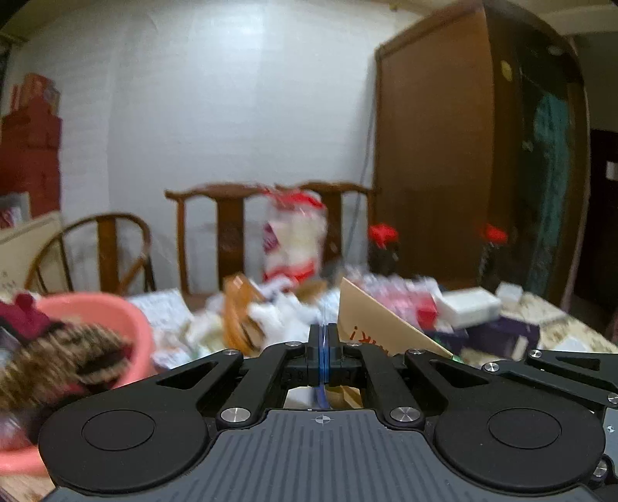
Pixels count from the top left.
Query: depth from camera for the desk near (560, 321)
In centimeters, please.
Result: 50 cm.
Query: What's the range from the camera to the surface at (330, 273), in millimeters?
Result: 465 mm.
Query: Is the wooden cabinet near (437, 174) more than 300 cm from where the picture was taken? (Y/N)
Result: N.
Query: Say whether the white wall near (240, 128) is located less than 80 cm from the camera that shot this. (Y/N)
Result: N.
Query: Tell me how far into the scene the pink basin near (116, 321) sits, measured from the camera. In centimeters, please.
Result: 33 cm.
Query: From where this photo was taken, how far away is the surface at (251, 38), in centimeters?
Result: 107 cm.
